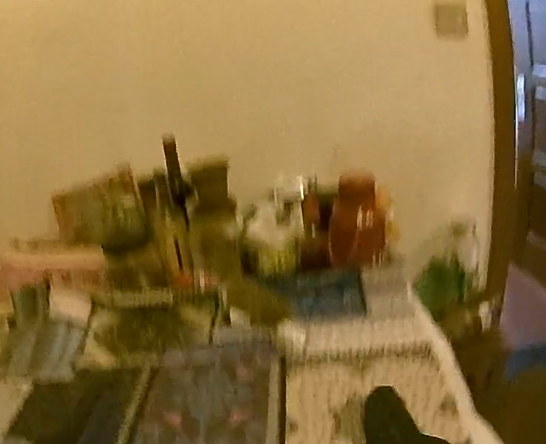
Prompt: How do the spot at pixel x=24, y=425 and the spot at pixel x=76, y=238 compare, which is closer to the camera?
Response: the spot at pixel x=24, y=425

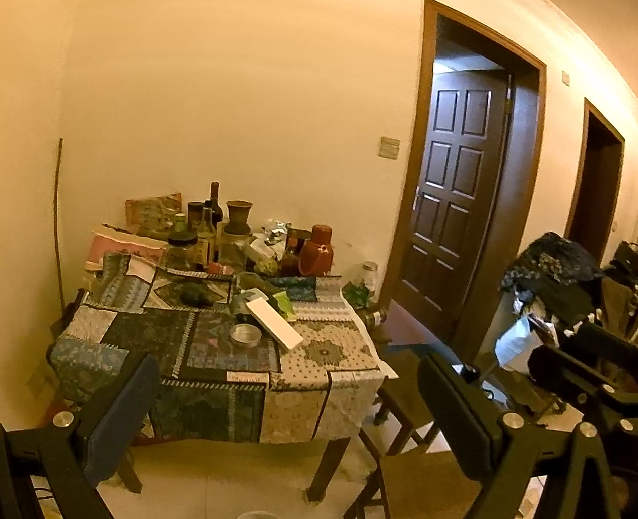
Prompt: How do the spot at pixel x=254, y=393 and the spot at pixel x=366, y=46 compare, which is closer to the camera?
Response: the spot at pixel x=254, y=393

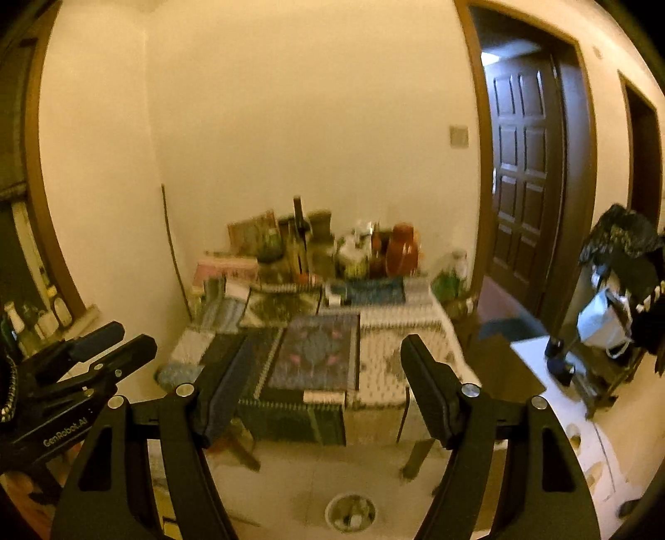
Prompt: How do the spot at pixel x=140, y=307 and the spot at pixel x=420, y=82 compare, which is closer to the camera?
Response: the spot at pixel x=420, y=82

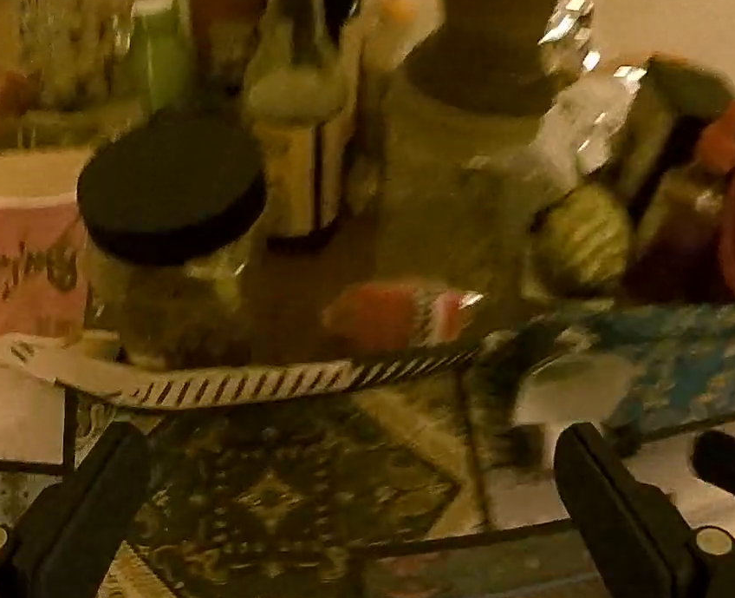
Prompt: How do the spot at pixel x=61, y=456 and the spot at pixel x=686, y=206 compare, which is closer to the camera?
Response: the spot at pixel x=61, y=456

